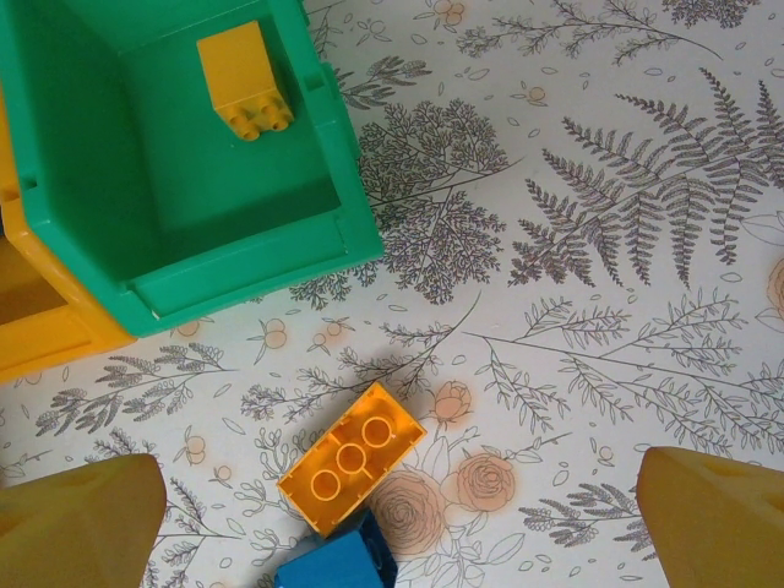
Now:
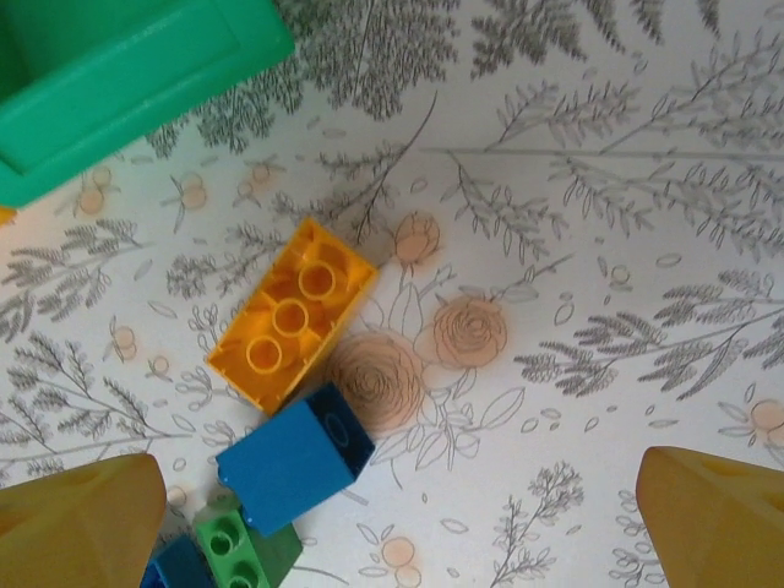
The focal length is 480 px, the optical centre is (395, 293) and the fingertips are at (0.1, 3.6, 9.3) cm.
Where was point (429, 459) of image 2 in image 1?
[442, 584]
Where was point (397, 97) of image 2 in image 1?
[450, 289]
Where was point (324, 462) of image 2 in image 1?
[367, 584]
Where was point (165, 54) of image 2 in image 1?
[290, 251]
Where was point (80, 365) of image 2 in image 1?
[151, 463]
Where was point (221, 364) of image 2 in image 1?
[288, 488]
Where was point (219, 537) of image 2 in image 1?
out of view
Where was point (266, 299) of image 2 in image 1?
[333, 440]
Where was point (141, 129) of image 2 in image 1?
[256, 295]
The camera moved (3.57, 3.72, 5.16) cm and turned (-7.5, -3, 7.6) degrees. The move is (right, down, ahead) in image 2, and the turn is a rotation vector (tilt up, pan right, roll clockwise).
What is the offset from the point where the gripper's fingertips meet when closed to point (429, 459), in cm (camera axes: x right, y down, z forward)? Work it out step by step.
Match in image 1: (442, 584)
Lens distortion: small
With the camera's turn undone = (442, 584) rotated by (7.5, 3, -7.6) degrees = (496, 496)
Shift in x = 496 - 429 = 67 px
Pixels from centre = 496 - 395 = 101 px
Depth = (focal length · move right - pixels from centre · move ahead) / shift = (480 · 3.57 - 101 · 5.16) / 67 = (1713.6 - 521.16) / 67 = 1192.44 / 67 = 17.8 cm
Right of the camera = (x - centre x) · depth / focal length = (429 - 395) · 17.8 / 480 = 1.3 cm
Down from the camera = (y - centre y) · depth / focal length = (459 - 293) · 17.8 / 480 = 6.2 cm
From the fingertips = (right, down, depth) - fingertips = (1.3, 6.2, 17.8) - (0.1, 3.6, 9.3) = (1.2, 2.6, 8.5) cm
Between the fingers? no
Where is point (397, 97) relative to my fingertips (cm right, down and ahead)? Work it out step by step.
Match in image 1: (450, 289)
Lens distortion: small
With the camera's turn undone = (450, 289) rotated by (7.5, 3, -7.6) degrees = (471, 217)
Shift in y = 217 - 97 = 120 px
Pixels from centre = 217 - 293 = -76 px
Depth = (focal length · move down - pixels from centre · move ahead) / shift = (480 · 3.72 - (-76) · 5.16) / 120 = (1785.6 - (-392.16)) / 120 = 2177.76 / 120 = 18.1 cm
Right of the camera = (x - centre x) · depth / focal length = (397 - 395) · 18.1 / 480 = 0.1 cm
Down from the camera = (y - centre y) · depth / focal length = (97 - 293) · 18.1 / 480 = -7.4 cm
From the fingertips = (right, down, depth) - fingertips = (0.1, -7.4, 18.1) - (0.1, 3.6, 9.3) = (0.0, -11.0, 8.8) cm
Between the fingers? no
